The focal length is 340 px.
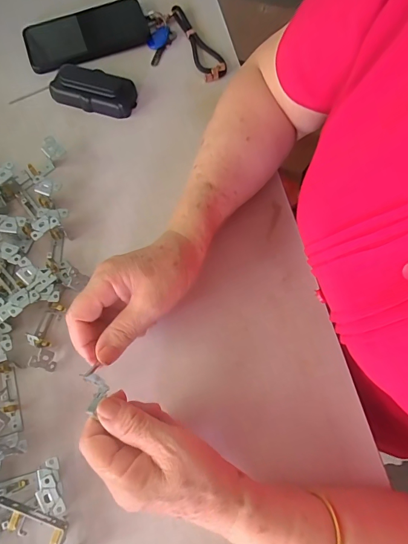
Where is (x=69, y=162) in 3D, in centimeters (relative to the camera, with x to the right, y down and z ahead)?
(-16.8, -13.3, 41.7)

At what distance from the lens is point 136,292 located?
0.922ft

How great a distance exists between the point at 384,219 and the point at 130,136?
0.320m

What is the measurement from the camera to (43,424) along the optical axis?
1.023 feet

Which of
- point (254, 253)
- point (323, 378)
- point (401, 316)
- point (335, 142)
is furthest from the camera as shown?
point (254, 253)

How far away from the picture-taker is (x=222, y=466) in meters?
0.249

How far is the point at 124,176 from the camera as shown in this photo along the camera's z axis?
16.48 inches

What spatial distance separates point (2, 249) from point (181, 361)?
0.223 metres

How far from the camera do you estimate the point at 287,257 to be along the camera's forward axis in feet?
1.271

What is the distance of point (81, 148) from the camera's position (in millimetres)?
425

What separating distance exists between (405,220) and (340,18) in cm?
16.1

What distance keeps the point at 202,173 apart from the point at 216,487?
273 mm

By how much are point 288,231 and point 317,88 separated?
5.61 inches

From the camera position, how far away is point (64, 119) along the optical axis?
441 millimetres

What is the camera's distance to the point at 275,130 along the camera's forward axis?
0.375 meters

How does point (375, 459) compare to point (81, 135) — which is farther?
point (81, 135)

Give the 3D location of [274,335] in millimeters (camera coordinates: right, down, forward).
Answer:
(71, 67, 361)

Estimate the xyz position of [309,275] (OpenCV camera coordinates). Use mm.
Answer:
(110, 6, 381)

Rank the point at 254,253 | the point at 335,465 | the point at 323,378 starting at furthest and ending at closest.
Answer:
the point at 254,253, the point at 323,378, the point at 335,465

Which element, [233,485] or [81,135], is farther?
[81,135]

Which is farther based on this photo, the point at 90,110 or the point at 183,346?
the point at 90,110

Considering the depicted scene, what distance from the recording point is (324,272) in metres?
0.275

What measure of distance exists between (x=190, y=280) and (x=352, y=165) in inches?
5.79
